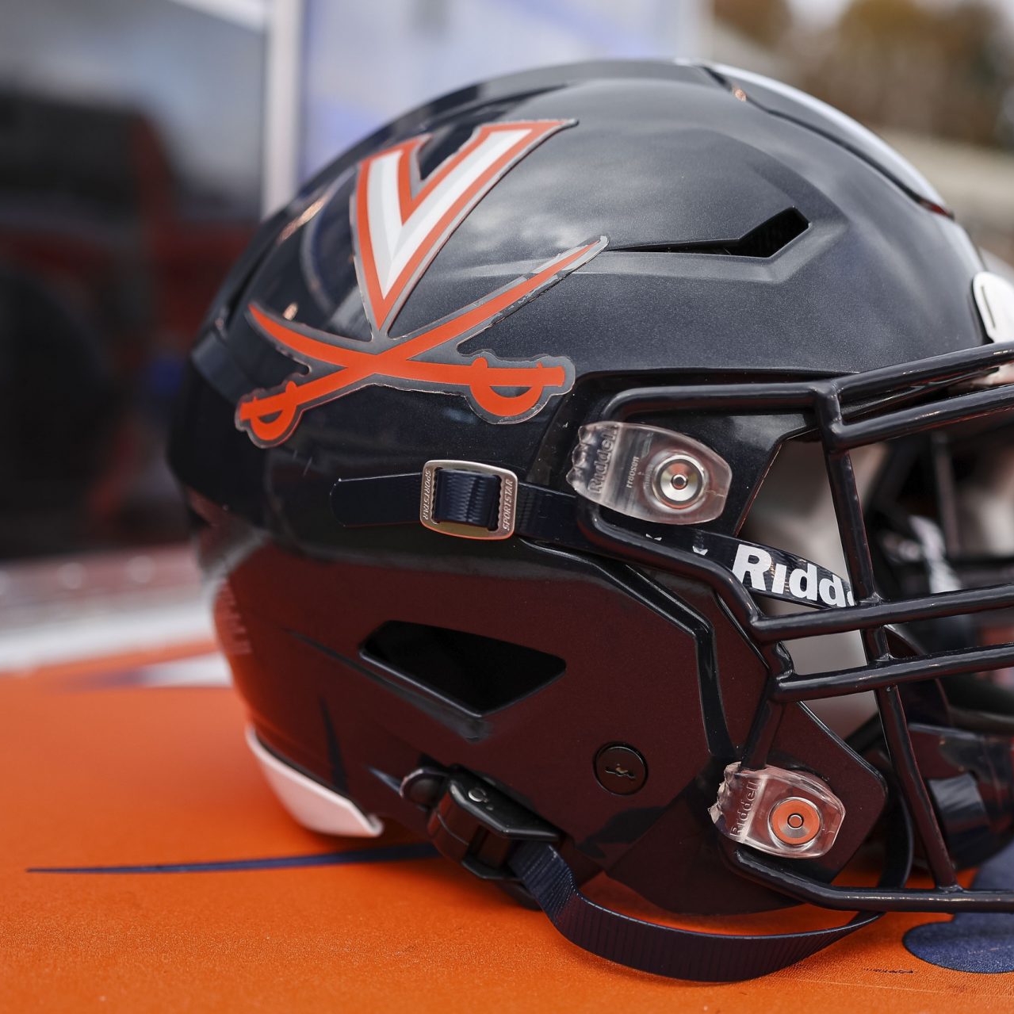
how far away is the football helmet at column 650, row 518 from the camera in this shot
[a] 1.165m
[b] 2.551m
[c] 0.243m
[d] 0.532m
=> d
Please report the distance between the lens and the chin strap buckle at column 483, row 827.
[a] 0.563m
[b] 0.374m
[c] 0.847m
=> a
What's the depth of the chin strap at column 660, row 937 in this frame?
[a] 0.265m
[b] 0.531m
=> b
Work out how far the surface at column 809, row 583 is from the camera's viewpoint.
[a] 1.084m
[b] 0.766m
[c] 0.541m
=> c
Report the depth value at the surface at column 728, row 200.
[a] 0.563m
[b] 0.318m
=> a
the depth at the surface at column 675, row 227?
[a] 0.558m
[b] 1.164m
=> a
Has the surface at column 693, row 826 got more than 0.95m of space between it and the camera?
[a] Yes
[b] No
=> b
